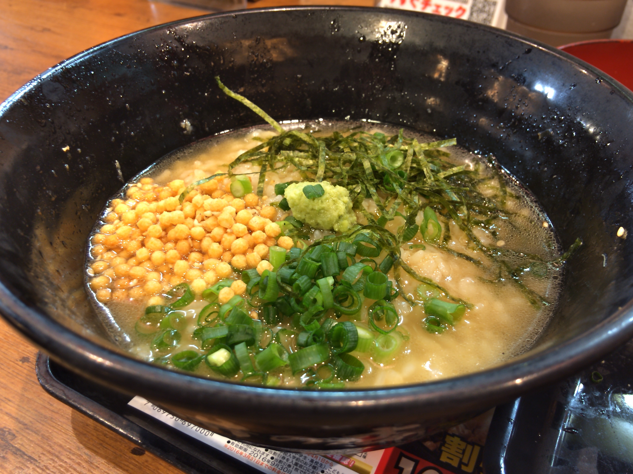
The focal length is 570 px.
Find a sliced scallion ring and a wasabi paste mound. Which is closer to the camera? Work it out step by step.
Sliced scallion ring: at (308, 357), depth ≈ 13.6 cm
Wasabi paste mound: at (322, 207), depth ≈ 16.9 cm
Comparison: 13.6 < 16.9
Closer: sliced scallion ring
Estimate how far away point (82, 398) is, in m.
0.15
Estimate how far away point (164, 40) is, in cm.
18.9
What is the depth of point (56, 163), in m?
0.16
